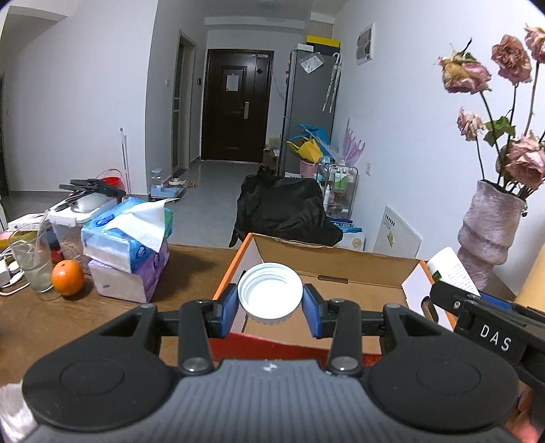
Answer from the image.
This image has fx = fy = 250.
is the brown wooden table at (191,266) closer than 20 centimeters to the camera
nope
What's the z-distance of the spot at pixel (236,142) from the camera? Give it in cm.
Roughly 441.6 centimeters from the viewpoint.
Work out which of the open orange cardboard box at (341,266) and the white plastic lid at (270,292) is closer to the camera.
The white plastic lid, it seems.
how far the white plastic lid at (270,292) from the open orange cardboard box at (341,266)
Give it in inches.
Best guess: 13.0 inches.
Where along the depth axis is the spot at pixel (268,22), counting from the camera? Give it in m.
The spot at pixel (268,22) sits about 3.277 meters away.
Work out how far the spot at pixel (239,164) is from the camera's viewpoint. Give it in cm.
Around 437.9 centimeters.
